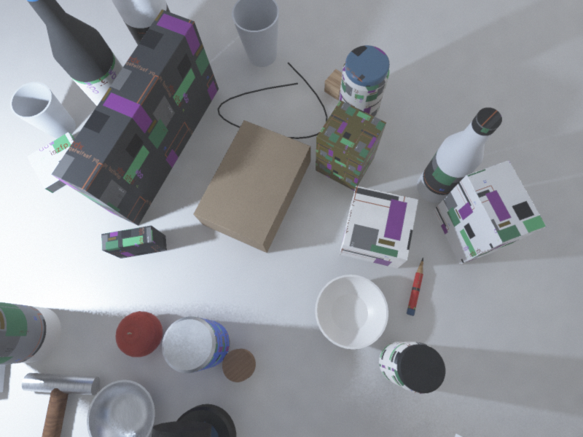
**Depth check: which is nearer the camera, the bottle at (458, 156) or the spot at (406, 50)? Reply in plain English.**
Looks like the bottle at (458, 156).

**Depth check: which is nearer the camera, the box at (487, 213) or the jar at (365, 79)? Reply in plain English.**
Looks like the box.

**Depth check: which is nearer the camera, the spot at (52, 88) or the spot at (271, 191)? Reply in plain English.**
Looks like the spot at (271, 191).

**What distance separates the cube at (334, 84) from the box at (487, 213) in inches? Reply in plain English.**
About 14.3 inches.

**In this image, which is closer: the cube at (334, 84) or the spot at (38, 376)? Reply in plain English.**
Pretty sure it's the spot at (38, 376).

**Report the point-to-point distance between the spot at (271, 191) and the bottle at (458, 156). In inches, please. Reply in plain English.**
Just about 11.1 inches.

